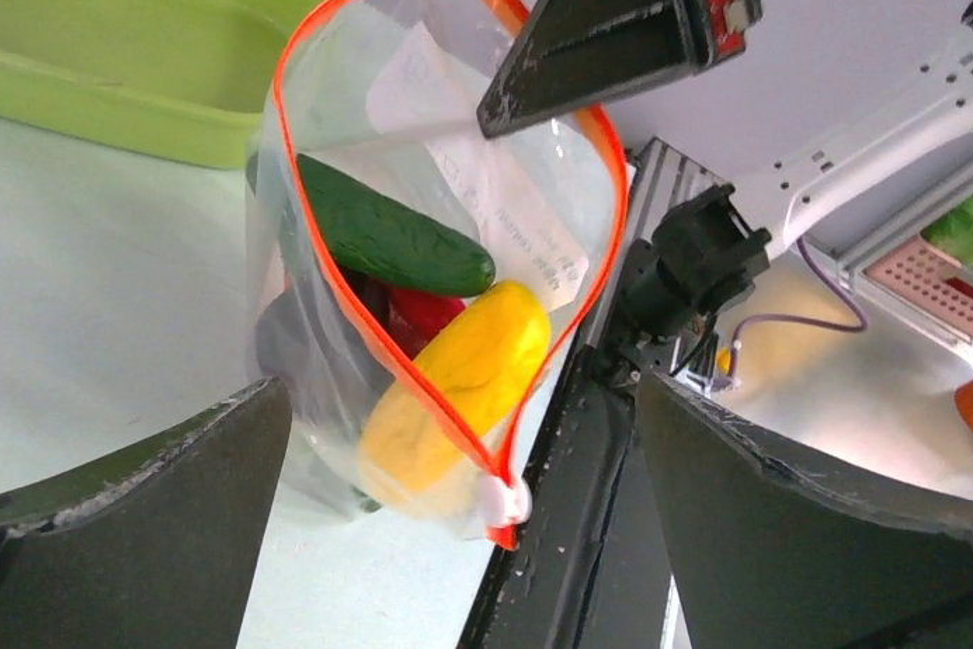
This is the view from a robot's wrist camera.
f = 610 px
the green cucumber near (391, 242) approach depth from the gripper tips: 0.11 metres
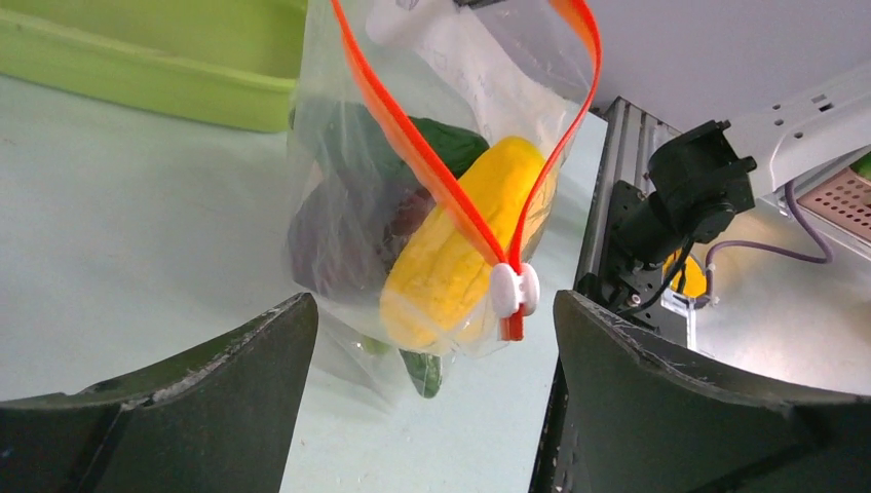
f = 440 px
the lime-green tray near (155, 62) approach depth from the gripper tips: 0.23 metres
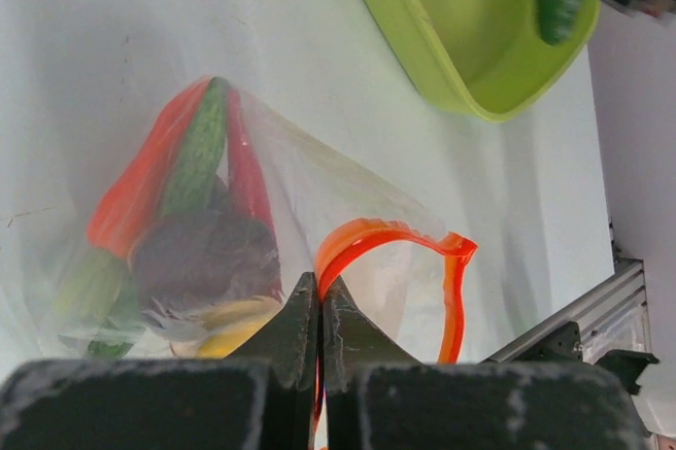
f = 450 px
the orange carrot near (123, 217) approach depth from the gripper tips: 0.14 metres
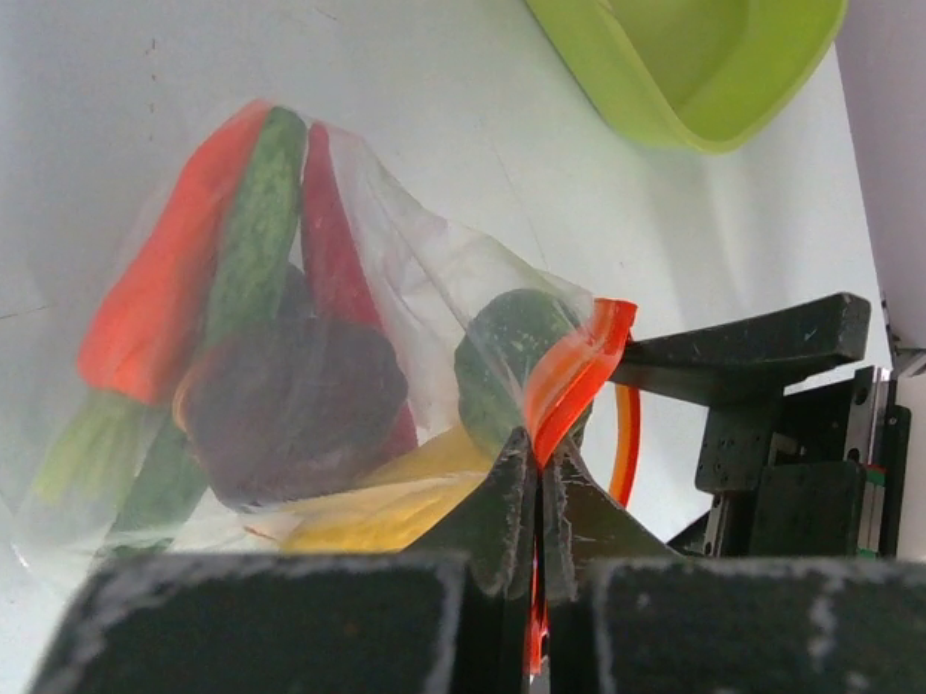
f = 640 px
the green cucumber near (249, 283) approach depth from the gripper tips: 0.17 metres
